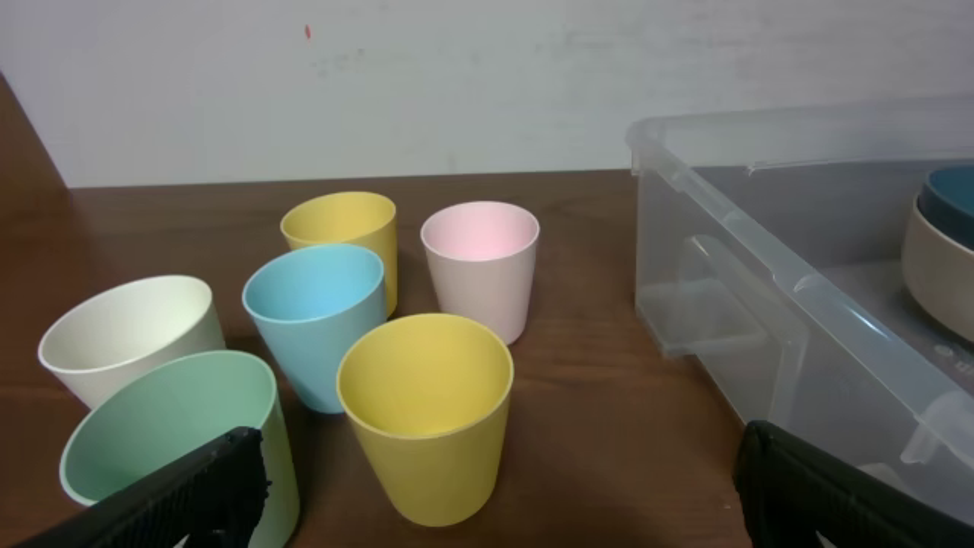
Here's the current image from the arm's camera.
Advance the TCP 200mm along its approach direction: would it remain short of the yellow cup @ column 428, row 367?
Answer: No
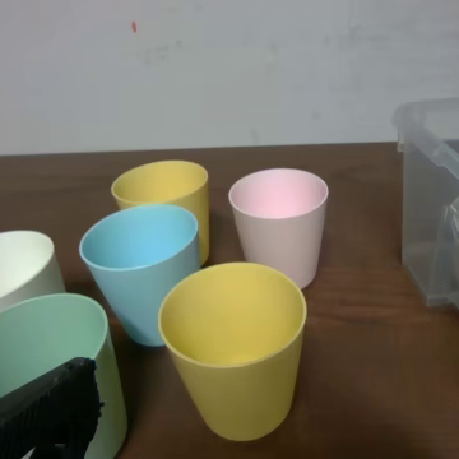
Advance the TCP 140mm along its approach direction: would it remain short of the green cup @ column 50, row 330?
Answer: No
